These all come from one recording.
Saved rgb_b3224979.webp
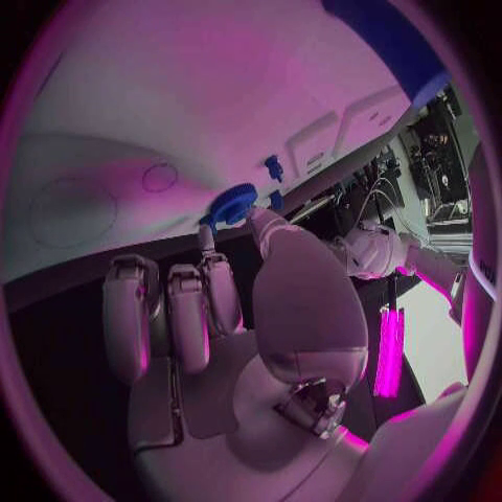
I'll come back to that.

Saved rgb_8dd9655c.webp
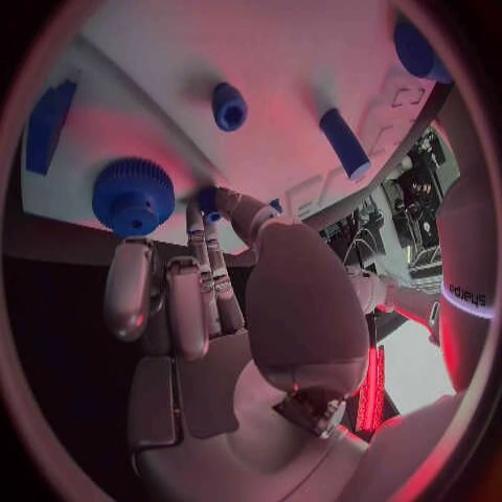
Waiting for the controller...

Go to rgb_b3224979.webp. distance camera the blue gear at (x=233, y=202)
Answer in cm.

14.7 cm.

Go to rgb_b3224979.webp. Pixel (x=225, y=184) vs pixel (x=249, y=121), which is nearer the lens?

Pixel (x=249, y=121).

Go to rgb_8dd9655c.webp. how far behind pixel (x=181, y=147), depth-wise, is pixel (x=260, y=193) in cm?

8.4 cm.

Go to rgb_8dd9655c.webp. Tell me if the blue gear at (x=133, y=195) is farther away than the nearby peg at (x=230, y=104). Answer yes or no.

Yes.

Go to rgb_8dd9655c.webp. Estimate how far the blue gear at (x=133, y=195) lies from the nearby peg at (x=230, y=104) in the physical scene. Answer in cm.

7.4 cm.

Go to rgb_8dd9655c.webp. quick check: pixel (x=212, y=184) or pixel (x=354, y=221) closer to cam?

Pixel (x=212, y=184).

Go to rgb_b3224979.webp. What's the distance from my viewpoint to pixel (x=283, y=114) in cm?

7.6 cm.

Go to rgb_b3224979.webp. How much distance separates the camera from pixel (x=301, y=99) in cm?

6.6 cm.

